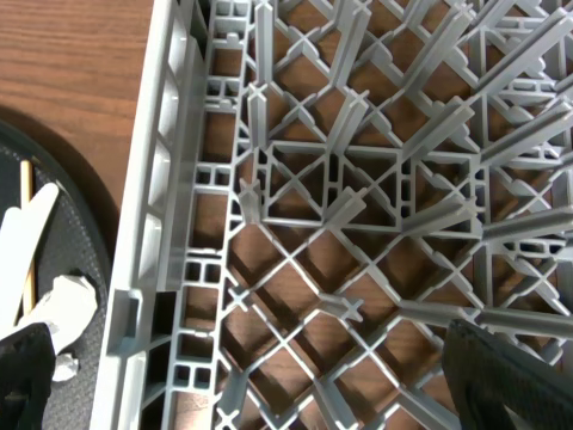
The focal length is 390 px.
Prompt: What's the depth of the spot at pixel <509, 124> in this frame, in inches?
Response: approximately 11.6 inches

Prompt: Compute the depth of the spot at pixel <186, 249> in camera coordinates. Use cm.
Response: approximately 25.7 centimeters

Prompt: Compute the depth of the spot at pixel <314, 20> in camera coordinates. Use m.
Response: approximately 0.304 meters

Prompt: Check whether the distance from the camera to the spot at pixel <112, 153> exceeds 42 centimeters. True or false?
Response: false

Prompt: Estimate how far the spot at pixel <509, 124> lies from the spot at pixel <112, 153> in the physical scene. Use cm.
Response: approximately 29.3 centimeters

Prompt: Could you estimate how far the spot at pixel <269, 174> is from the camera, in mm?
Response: approximately 270 millimeters

